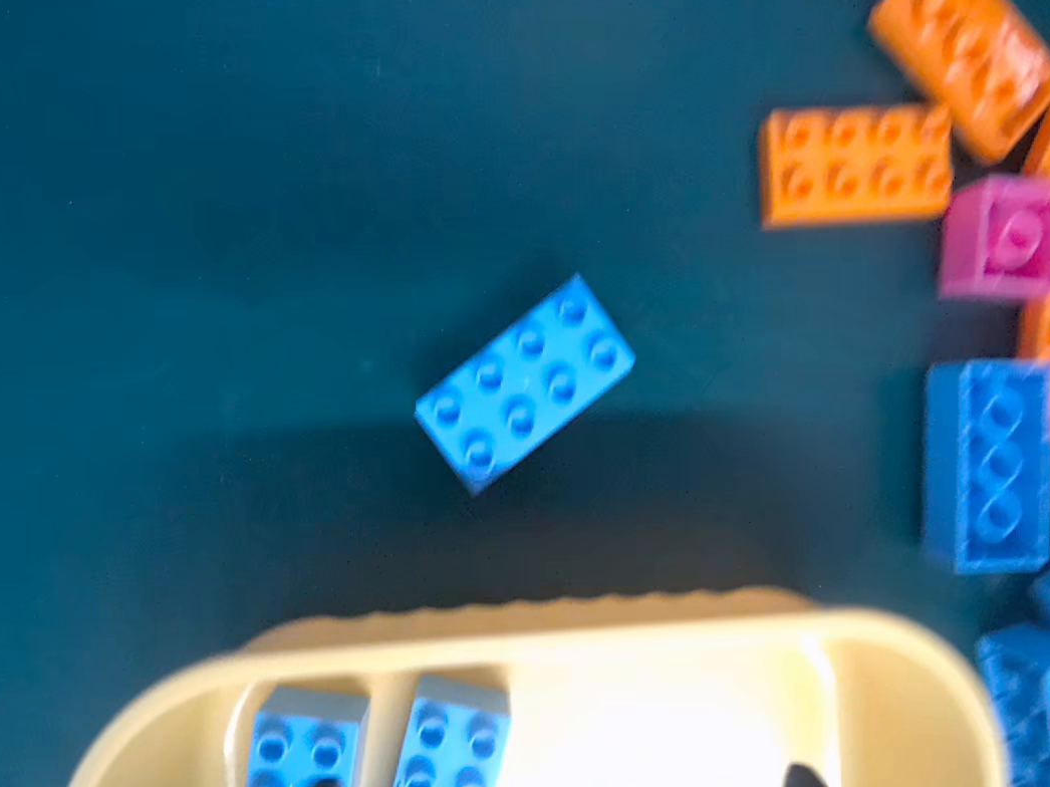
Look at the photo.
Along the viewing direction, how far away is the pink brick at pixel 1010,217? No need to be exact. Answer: Its depth is about 23 cm.
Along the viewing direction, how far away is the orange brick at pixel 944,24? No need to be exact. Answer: Its depth is about 23 cm.
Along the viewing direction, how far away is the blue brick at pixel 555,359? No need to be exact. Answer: Its depth is about 21 cm.
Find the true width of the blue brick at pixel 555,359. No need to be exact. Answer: Around 3 cm, I'd say.
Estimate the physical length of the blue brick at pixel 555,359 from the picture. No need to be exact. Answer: It's 7 cm long.
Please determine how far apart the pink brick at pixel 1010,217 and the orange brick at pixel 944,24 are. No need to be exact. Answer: I get 6 cm.
